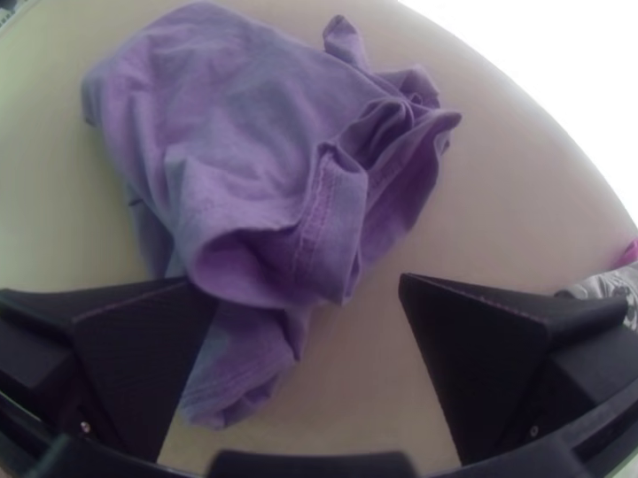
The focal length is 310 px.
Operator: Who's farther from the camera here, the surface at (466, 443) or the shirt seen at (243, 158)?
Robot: the shirt seen at (243, 158)
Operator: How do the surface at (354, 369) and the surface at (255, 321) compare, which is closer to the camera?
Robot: the surface at (255, 321)
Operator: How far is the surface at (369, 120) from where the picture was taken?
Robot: 13.0 cm
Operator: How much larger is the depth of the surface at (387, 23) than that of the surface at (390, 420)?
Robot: 7.7 cm
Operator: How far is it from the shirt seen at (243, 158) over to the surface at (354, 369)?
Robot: 14.1 cm
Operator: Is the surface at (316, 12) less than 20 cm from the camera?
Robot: no
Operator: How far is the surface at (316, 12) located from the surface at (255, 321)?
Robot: 29.4 cm
